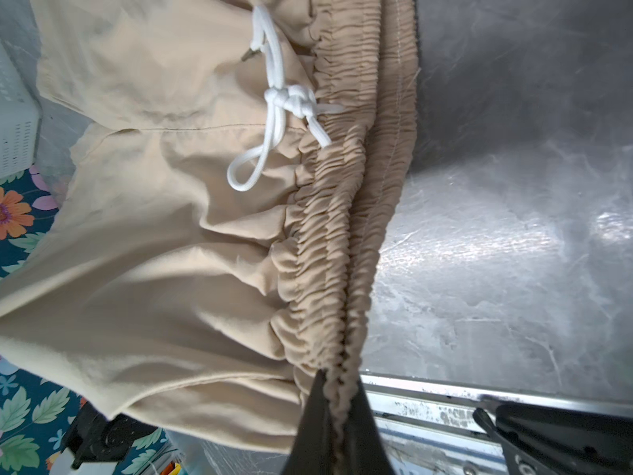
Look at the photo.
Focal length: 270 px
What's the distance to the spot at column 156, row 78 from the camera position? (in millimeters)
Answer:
Depth: 263 mm.
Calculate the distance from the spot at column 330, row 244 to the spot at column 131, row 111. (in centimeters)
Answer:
It comes to 29.9 cm.
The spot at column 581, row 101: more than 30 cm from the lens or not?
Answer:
no
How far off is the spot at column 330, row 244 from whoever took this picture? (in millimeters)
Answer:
Roughly 115 mm.
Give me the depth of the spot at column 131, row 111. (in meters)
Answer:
The spot at column 131, row 111 sits about 0.294 m away.
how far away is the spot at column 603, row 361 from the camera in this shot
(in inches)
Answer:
Depth: 5.7 in.
